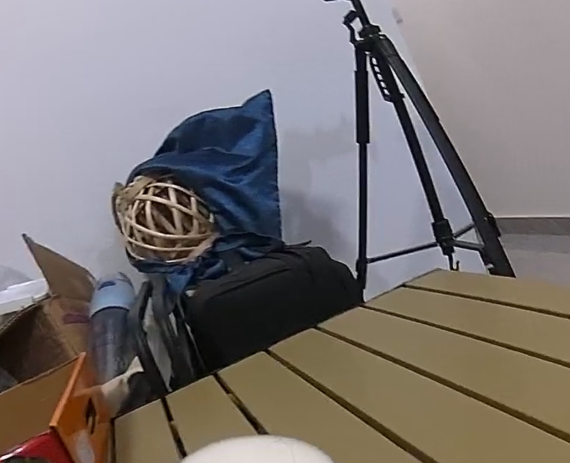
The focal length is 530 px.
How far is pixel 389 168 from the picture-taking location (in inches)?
51.07

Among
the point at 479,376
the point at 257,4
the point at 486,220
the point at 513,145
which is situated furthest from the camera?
the point at 513,145

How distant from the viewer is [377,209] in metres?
1.282

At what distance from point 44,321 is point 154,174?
1.284 feet

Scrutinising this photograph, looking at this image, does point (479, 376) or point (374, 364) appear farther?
point (374, 364)

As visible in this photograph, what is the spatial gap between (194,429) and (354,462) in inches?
7.00

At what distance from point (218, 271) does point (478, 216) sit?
453mm

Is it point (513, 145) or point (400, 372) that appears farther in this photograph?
point (513, 145)

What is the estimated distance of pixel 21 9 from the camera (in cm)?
105.4

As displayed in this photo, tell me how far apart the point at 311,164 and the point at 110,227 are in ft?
1.568

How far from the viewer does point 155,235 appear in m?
0.951

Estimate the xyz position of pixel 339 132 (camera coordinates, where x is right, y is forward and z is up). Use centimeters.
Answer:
(13.1, 127.2, 24.3)

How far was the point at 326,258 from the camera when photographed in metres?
0.819

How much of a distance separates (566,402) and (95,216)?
1.009 m

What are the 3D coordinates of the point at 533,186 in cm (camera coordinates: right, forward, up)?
(119.6, 239.1, 27.4)

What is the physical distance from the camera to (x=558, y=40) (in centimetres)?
188.2

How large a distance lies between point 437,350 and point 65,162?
3.054ft

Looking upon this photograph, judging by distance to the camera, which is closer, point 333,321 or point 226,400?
point 226,400

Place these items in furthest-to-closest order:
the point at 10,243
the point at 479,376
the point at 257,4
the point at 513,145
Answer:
1. the point at 513,145
2. the point at 257,4
3. the point at 10,243
4. the point at 479,376

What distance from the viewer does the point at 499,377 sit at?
31.4 cm

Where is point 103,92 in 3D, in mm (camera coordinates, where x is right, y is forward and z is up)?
(-388, 1104, 324)

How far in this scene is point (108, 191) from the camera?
109.7 centimetres

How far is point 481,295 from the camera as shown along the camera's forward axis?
1.570 ft
